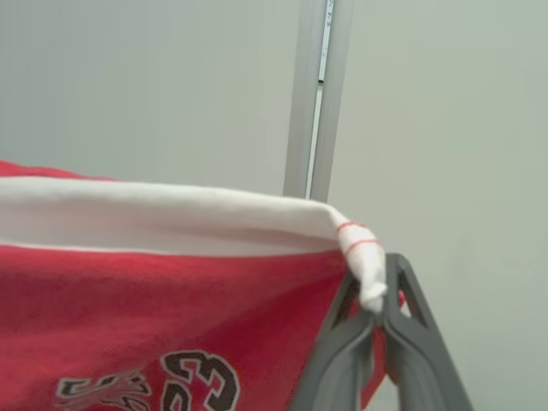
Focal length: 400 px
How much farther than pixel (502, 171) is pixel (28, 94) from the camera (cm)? Around 19.2 cm deeper.
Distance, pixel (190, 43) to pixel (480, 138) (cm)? ~47.9 cm
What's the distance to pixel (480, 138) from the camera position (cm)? About 58.7 cm.
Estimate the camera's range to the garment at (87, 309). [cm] I'd say 12.5 cm.
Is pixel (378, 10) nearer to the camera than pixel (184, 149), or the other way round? Pixel (378, 10) is closer to the camera.
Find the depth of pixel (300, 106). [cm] 65.8 cm or so.
